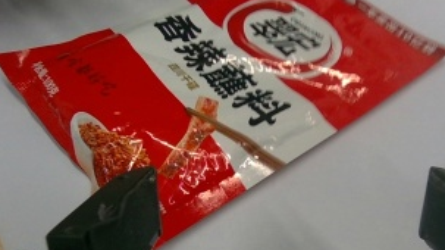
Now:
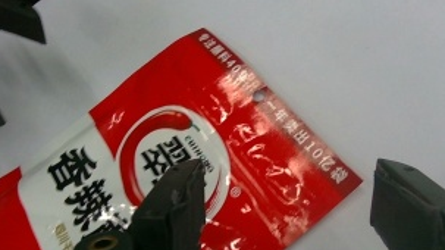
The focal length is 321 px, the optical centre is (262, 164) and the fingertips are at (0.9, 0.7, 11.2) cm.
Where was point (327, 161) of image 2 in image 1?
[416, 43]
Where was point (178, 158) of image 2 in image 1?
[288, 29]
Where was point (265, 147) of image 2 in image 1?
[364, 29]
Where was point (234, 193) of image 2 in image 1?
[346, 52]
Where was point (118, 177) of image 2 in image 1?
[228, 38]
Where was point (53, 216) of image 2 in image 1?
[165, 58]
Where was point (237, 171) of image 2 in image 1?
[345, 39]
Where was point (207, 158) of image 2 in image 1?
[316, 30]
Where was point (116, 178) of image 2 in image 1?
[226, 39]
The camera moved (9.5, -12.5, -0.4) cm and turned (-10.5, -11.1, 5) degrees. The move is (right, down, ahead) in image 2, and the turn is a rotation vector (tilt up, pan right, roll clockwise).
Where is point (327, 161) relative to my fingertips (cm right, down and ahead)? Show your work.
Same point in image 1: (416, 43)
Lens distortion: small
Corrected for the turn = (416, 43) rotated by (10.5, 11.1, -5) degrees = (507, -72)
Shift in y = -72 - 161 = -233 px
Pixels from centre = -72 - 164 = -236 px
Depth = (focal length * move down - pixels from centre * move ahead) / shift = (321 * (-12.5) - (-236) * (-0.4)) / (-233) = (-4012.5 - 94.4) / (-233) = -4106.9 / (-233) = 17.6 cm
Right of the camera = (x - centre x) * depth / focal length = (327 - 262) * 17.6 / 321 = 3.6 cm
Down from the camera = (y - centre y) * depth / focal length = (161 - 164) * 17.6 / 321 = -0.2 cm
From the fingertips = (right, down, depth) - fingertips = (3.6, -0.2, 17.6) - (0.9, 0.7, 11.2) = (2.7, -0.9, 6.4) cm
Between the fingers? no
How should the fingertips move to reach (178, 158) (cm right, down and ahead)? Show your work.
Same point in image 1: (288, 29)
Lens distortion: small
Corrected for the turn = (288, 29) rotated by (10.5, 11.1, -5) degrees = (342, -58)
Shift in y = -58 - 158 = -216 px
Pixels from centre = -58 - 164 = -222 px
Depth = (focal length * move down - pixels from centre * move ahead) / shift = (321 * (-12.5) - (-222) * (-0.4)) / (-216) = (-4012.5 - 88.8) / (-216) = -4101.3 / (-216) = 19.0 cm
Right of the camera = (x - centre x) * depth / focal length = (178 - 262) * 19.0 / 321 = -5.0 cm
Down from the camera = (y - centre y) * depth / focal length = (158 - 164) * 19.0 / 321 = -0.4 cm
From the fingertips = (right, down, depth) - fingertips = (-5.0, -0.4, 19.0) - (0.9, 0.7, 11.2) = (-5.9, -1.1, 7.8) cm
Between the fingers? no
